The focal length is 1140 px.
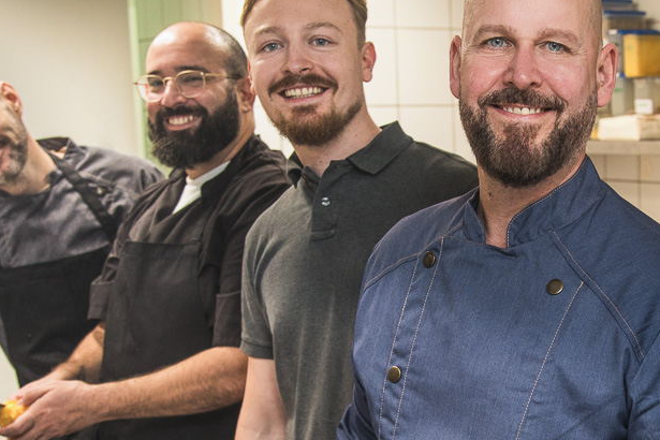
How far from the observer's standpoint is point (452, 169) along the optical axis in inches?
79.3

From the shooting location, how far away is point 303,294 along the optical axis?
1920 mm

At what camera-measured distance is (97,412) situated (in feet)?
7.11

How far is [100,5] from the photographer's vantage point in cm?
470

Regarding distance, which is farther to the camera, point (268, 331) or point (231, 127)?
point (231, 127)

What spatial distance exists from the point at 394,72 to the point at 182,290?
2.41 m

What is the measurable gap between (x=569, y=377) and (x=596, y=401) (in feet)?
0.14

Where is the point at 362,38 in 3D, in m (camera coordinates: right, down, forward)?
(0.06, -0.34, 2.17)

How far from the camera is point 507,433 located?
129 centimetres

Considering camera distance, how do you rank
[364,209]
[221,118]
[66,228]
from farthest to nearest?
1. [66,228]
2. [221,118]
3. [364,209]

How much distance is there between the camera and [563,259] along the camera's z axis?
136cm

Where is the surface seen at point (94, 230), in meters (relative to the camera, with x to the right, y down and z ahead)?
(-0.61, 0.03, 3.12)

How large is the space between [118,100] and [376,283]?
131 inches

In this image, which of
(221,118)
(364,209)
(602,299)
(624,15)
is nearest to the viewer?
(602,299)

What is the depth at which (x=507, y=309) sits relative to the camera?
4.50ft

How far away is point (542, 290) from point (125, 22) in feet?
12.0

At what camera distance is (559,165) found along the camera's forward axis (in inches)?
55.5

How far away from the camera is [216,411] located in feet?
7.70

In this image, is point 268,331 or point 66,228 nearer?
point 268,331

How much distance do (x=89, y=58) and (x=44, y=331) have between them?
6.03ft

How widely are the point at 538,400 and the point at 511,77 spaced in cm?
41

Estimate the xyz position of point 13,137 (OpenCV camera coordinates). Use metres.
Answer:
(-0.78, -0.20, 3.03)
